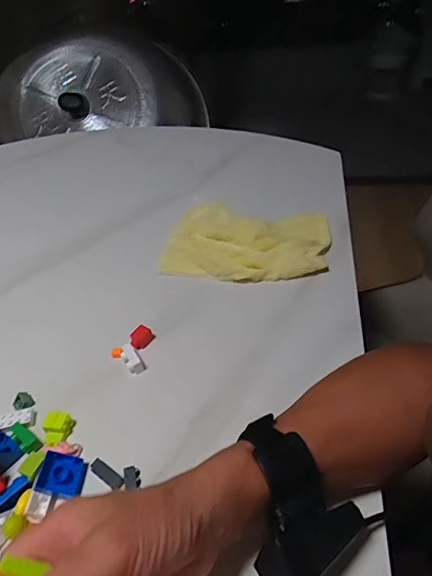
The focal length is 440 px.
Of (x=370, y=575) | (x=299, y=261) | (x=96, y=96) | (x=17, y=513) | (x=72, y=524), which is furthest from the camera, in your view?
(x=96, y=96)

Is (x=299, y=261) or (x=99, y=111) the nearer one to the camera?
(x=299, y=261)

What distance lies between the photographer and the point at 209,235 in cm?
60.0

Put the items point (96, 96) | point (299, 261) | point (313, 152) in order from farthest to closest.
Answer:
1. point (96, 96)
2. point (313, 152)
3. point (299, 261)

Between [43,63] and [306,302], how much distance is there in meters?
0.924

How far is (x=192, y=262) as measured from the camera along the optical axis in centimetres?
56.2

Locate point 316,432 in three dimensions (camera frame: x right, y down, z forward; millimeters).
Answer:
(71, 103, 310)

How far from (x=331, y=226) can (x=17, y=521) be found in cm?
48.2

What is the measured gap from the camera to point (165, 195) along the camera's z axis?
0.773 metres

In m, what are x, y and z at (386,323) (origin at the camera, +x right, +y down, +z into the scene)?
(0.344, 0.072, 0.879)

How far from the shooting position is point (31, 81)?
1.060 m

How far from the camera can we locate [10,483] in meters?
0.378

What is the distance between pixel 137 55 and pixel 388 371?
3.422ft

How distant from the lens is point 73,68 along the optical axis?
3.553 ft

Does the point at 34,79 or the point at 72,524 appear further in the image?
the point at 34,79

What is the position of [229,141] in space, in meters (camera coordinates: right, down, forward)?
(0.026, -0.287, 0.852)

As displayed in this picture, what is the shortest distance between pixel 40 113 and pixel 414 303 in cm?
94.4

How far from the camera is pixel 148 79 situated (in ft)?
3.528

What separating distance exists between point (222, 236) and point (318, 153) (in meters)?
0.305

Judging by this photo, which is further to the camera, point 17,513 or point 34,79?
point 34,79

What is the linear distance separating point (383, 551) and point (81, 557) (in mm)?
223

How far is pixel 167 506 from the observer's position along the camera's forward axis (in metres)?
0.252

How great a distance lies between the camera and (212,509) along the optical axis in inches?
10.27
